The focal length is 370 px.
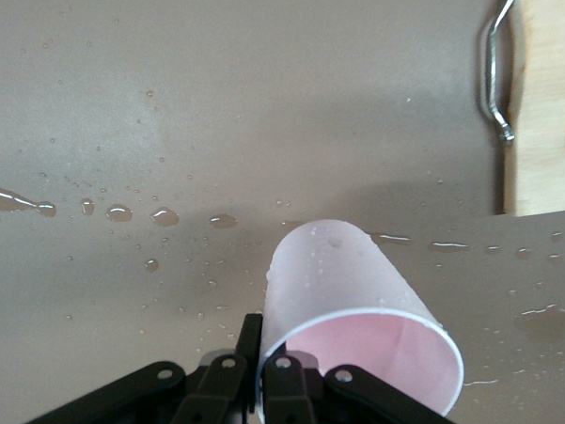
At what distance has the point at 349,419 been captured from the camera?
0.104 meters

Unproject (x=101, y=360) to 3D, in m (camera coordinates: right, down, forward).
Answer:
(-0.163, 0.134, 0.328)

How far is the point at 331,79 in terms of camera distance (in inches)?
10.95

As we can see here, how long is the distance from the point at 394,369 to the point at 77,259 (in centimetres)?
26.5

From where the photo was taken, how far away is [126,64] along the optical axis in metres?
0.270

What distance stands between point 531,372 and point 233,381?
14.56 inches

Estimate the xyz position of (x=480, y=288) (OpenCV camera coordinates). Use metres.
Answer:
(0.181, 0.069, 0.327)

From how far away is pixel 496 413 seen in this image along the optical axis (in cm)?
36.2

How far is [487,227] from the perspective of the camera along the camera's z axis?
12.34 inches

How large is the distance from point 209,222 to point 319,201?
92mm

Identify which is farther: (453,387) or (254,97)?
(254,97)

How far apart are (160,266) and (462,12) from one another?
312 mm

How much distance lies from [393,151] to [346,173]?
0.042 meters

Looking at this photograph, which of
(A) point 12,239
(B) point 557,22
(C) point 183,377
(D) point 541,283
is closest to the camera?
(C) point 183,377

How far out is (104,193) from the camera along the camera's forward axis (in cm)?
29.2

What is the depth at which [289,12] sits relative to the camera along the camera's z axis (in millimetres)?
266

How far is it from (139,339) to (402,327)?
0.248 meters

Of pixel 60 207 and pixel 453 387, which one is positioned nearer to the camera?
pixel 453 387

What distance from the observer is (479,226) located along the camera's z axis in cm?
31.3

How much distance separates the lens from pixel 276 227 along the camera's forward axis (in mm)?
305

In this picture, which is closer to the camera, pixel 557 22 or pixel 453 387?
pixel 453 387

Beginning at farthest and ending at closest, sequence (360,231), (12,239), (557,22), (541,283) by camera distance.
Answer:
(541,283) → (12,239) → (557,22) → (360,231)

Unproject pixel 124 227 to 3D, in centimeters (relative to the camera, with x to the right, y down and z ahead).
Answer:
(-12.9, 1.3, 29.9)
